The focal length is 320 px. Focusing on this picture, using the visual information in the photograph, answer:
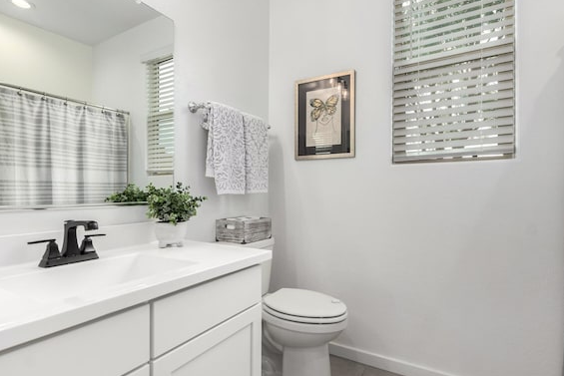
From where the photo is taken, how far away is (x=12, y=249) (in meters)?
1.00

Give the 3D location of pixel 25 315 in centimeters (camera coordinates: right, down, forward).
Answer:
(-48, 24, 59)

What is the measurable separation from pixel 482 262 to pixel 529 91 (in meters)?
0.87

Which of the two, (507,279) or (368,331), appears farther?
(368,331)

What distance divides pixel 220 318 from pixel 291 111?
1528 millimetres

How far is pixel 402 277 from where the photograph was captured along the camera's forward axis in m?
1.80

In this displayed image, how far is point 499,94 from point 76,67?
6.23ft

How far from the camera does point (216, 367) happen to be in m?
1.01

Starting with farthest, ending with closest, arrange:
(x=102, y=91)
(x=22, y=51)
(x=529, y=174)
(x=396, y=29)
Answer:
1. (x=396, y=29)
2. (x=529, y=174)
3. (x=102, y=91)
4. (x=22, y=51)

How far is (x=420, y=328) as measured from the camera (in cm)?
175

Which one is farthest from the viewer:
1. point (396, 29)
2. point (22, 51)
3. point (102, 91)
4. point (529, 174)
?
point (396, 29)

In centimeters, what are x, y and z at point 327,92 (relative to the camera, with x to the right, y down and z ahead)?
(29, -61, 204)

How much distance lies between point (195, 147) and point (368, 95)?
1.07 metres

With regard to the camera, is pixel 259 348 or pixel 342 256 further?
pixel 342 256

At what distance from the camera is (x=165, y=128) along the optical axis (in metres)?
1.50

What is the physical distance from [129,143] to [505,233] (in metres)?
1.83

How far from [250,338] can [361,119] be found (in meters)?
1.38

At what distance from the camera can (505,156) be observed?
1.56 metres

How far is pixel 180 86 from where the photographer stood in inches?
62.5

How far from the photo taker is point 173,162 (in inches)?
60.6

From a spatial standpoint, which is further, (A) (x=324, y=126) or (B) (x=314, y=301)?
(A) (x=324, y=126)

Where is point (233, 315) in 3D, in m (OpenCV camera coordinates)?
(-0.17, 0.44, 1.08)

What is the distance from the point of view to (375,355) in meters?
1.87
